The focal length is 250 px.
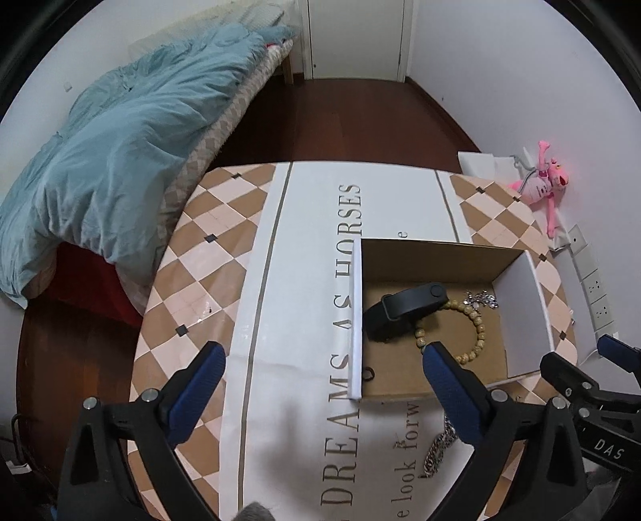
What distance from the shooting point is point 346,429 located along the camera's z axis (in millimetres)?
184

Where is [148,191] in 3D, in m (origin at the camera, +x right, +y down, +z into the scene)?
(-0.242, -0.114, 0.267)

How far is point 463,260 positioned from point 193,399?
0.766ft

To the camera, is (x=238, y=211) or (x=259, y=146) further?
(x=259, y=146)

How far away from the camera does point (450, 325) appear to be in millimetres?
224

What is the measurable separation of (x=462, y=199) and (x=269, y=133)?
1243 millimetres

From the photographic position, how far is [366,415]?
18.9 cm

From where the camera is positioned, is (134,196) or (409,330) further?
(134,196)

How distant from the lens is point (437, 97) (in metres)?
1.299

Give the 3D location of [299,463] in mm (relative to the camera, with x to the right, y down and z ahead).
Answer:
(-20, 168, 168)

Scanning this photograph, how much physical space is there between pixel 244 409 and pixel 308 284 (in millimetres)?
141

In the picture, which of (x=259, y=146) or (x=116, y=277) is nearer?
(x=116, y=277)

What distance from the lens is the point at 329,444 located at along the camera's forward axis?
17.7 centimetres

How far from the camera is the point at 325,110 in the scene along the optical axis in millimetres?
1355

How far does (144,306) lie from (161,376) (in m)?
0.195

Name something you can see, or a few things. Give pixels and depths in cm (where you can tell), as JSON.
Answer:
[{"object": "black band", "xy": [405, 311]}, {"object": "silver trinket", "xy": [481, 299], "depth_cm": 23.4}, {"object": "wooden bead bracelet", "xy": [475, 329]}, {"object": "open cardboard box", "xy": [355, 321], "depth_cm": 16.0}, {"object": "blue duvet", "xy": [120, 148]}, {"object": "thick silver chain", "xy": [439, 453]}]

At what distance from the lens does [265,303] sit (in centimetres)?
24.5

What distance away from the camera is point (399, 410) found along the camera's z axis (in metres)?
0.189
